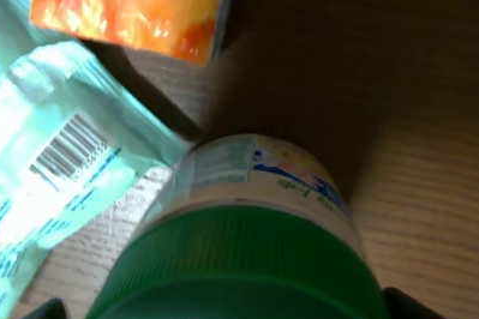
[request] From this vantage point, how far off is the orange packet near (155, 11), in cm? Leave out the unit.
[reply] 9.8
[request] What width must the gripper clear to close on the barcode near (76, 149), in cm? Leave out the unit.
[reply] 1.3
[request] I'm curious how long the barcode near (76, 149) is. I need it in cm. Leave out the unit.
[reply] 2.3
[request] Work out how far the barcode near (76, 149) is from the camera's viewpoint. I need it in cm. Leave out the unit.
[reply] 12.1
